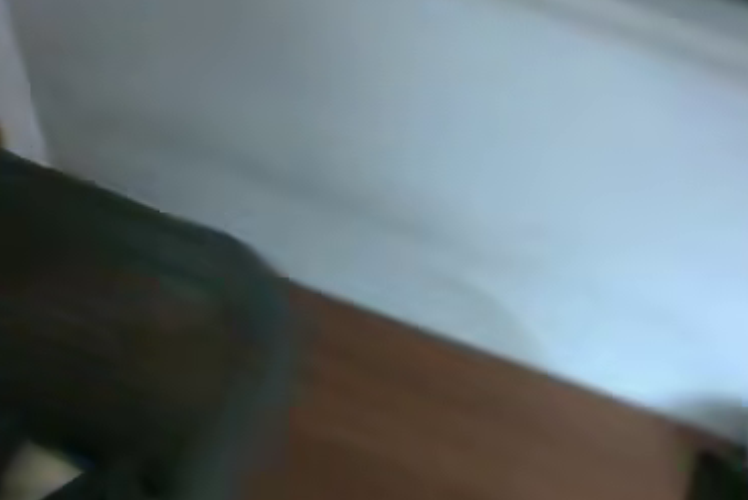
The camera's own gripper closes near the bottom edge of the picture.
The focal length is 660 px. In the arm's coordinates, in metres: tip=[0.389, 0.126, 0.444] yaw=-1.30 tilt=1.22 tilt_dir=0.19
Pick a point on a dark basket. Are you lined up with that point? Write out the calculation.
Dark basket: at (75, 294)
Where the gripper would land if lowered straight down: below the image
Gap right in the image ≈ -0.157 m
Gap up in the image ≈ 0.207 m
Image right, in the arm's axes = (cos(yaw), sin(yaw)) = (cos(-1.30), sin(-1.30)) = (0.267, -0.964)
Image up, in the arm's axes = (-sin(yaw), cos(yaw)) = (0.964, 0.267)
Move = gap right * image right + gap up * image up = -0.157 * (0.267, -0.964) + 0.207 * (0.964, 0.267) = (0.158, 0.207) m
Target = tip + move = (0.389, 0.126) + (0.158, 0.207) = (0.547, 0.333) m
Distance to move = sqrt(0.158^2 + 0.207^2) = 0.260 m
Lined up (within 0.02 m)? 0.260 >= 0.02, so no
